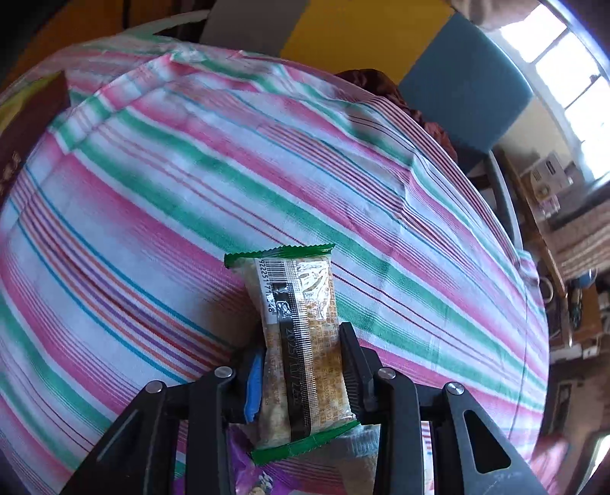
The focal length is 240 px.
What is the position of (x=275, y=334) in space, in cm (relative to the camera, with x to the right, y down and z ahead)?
(-1.2, 2.9, 9.7)

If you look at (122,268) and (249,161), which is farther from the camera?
(249,161)

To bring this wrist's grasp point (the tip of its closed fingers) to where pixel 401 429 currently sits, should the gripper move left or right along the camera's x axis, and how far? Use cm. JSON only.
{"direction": "right", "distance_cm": 2.6}

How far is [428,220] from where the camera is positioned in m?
0.214

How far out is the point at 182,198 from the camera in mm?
133

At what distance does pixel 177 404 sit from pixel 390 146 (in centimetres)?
27.6

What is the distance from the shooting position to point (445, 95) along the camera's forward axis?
471mm

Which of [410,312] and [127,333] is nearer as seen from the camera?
[127,333]

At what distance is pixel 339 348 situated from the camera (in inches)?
3.98

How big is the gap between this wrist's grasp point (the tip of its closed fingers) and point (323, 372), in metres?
0.037

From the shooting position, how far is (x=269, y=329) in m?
0.097

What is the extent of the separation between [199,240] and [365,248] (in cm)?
11.5

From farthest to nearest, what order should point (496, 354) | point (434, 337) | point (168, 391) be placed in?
point (496, 354)
point (434, 337)
point (168, 391)

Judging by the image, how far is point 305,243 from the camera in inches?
6.10

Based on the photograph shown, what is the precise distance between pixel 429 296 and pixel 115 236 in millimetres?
238

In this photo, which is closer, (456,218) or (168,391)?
(168,391)

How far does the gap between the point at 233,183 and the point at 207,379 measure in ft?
0.415

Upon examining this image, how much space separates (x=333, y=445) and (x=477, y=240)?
0.292m

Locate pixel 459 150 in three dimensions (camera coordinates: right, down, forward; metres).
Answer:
(0.515, -0.383, 0.581)

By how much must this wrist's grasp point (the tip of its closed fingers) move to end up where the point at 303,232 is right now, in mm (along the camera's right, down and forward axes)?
(-1, -59, 28)

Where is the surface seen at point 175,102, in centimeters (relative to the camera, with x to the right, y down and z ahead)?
(-11.9, -15.3, 15.5)

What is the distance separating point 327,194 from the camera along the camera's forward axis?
0.578ft

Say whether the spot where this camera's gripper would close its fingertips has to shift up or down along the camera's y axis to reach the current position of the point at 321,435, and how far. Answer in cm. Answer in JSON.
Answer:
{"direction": "down", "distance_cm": 3.9}

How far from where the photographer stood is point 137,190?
0.122m

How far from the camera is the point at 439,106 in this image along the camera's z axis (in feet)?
1.654

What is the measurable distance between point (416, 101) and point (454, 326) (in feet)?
2.263

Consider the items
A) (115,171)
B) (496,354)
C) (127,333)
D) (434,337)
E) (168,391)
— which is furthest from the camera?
(496,354)
